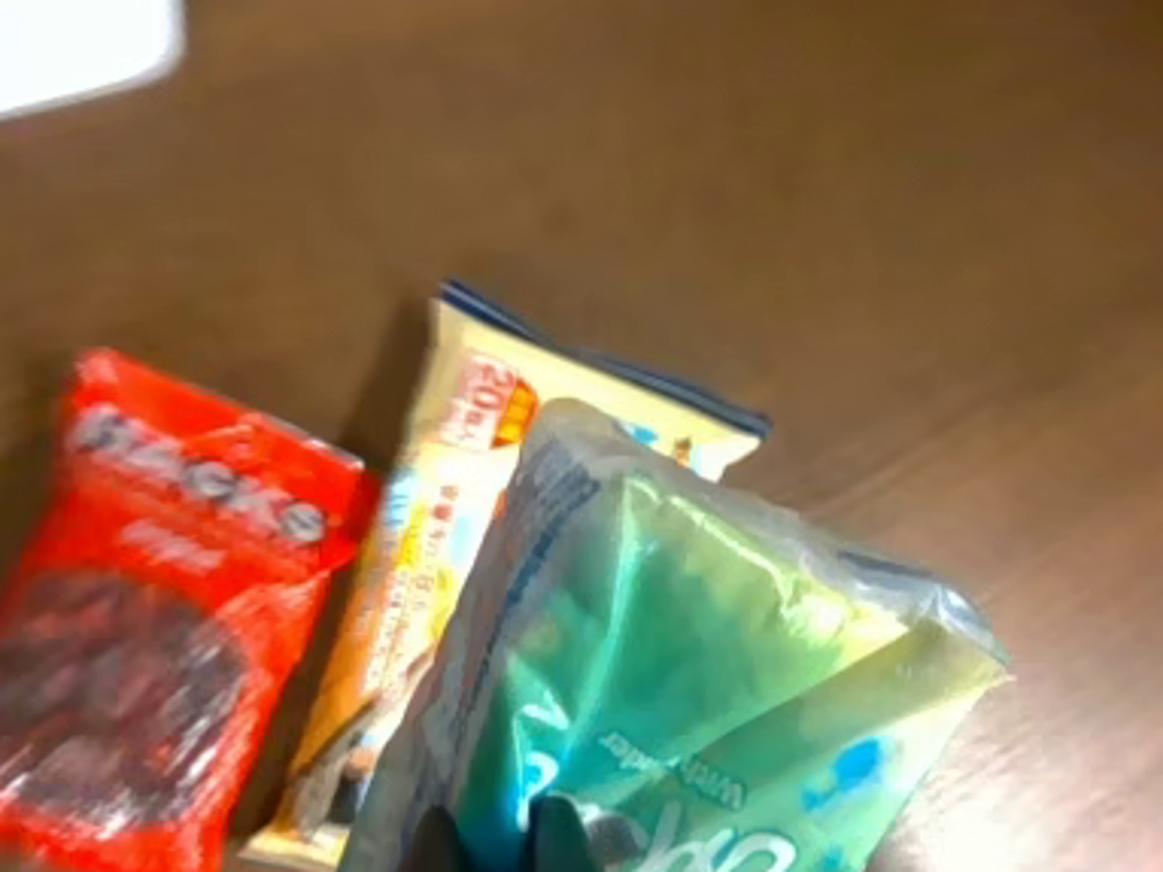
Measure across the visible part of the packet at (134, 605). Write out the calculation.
True size ≈ 16.2 cm
Edge pixels: (37, 855), (217, 397)
Size in pixels = sqrt((217 - 37)^2 + (855 - 397)^2) = 492 px
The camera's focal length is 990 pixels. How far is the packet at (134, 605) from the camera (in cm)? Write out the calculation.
Distance = focal length * true size / size in pixels = 990 * 16.2 / 492 = 32.6 cm
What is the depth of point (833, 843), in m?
0.108
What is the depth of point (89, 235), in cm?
36.6
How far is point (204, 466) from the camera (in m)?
0.348
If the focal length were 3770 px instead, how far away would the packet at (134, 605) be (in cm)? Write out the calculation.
Distance = focal length * true size / size in pixels = 3770 * 16.2 / 492 = 124.1 cm
